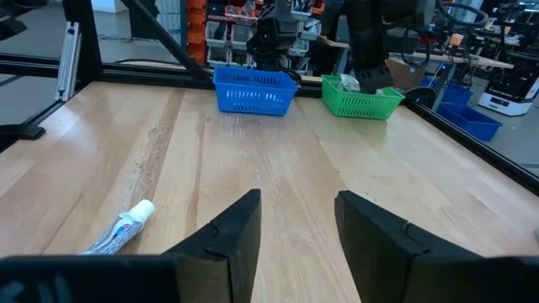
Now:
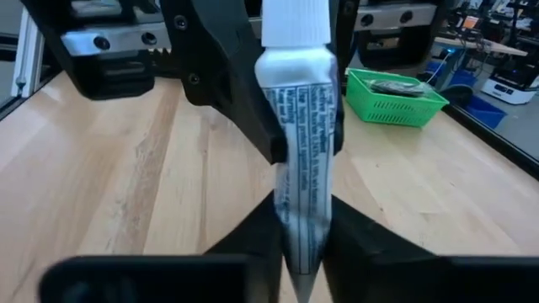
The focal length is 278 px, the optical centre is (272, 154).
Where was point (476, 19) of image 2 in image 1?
[461, 37]
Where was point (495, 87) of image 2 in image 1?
[491, 99]
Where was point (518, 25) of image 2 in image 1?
[508, 41]
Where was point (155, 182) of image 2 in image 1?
[163, 153]
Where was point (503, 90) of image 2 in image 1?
[499, 102]
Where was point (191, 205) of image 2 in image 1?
[190, 167]
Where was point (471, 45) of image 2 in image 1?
[458, 60]
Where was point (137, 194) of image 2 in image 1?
[150, 159]
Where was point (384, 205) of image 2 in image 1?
[340, 170]
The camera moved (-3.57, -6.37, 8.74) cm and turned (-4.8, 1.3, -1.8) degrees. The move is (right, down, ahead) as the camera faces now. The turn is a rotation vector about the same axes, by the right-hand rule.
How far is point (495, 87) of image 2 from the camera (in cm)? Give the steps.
Match in image 1: (491, 99)
Lens distortion: small
Without the rotation = (491, 99) rotated by (4.8, -1.3, 1.8) degrees = (487, 82)
Shift in x = 487 - 495 = -8 px, too small to triangulate
Depth by eye ≈ 340.5 cm
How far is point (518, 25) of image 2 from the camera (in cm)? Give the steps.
Match in image 1: (508, 41)
Lens distortion: small
Without the rotation = (508, 41) rotated by (4.8, -1.3, 1.8) degrees = (510, 23)
Shift in x = 510 - 518 = -8 px, too small to triangulate
Depth by eye ≈ 314.6 cm
